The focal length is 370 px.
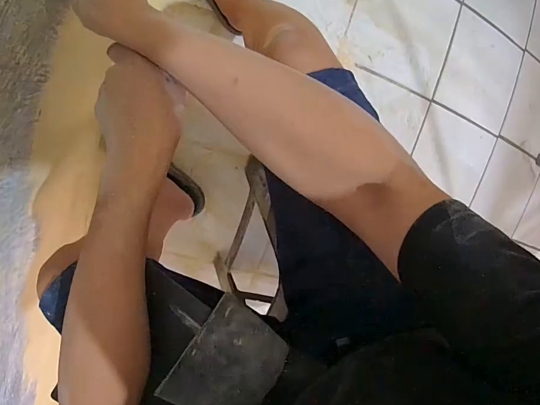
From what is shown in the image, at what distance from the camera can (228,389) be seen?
32.7 centimetres

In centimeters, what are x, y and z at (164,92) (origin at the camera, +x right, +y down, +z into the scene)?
(-8.8, -9.3, 29.2)

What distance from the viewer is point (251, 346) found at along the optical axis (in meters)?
0.34

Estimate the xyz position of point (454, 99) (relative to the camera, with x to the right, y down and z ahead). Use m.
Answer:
(0.528, -0.283, 0.916)

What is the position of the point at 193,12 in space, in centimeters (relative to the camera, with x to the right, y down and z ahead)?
(-16.5, -42.5, 73.0)

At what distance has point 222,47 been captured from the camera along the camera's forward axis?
0.27 m

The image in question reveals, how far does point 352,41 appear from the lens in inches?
32.14

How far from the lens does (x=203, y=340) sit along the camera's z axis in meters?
0.30

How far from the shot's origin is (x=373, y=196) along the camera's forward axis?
0.26m

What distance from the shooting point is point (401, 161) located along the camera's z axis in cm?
26.0

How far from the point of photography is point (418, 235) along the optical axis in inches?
8.96

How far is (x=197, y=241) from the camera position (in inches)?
36.53
